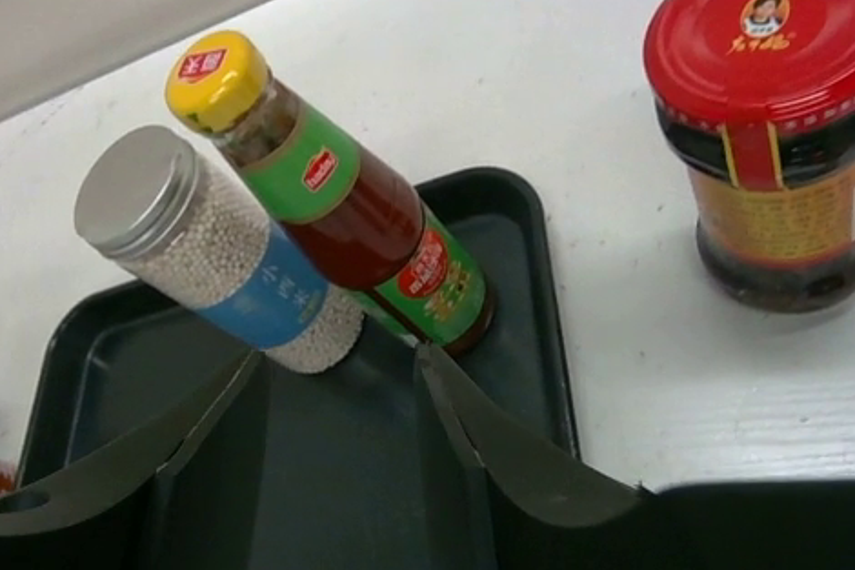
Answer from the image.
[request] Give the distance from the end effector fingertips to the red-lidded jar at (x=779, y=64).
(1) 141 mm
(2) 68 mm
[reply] 1
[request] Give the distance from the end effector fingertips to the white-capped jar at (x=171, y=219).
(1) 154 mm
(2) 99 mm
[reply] 1
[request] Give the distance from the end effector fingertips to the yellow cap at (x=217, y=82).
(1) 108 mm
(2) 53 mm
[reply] 1
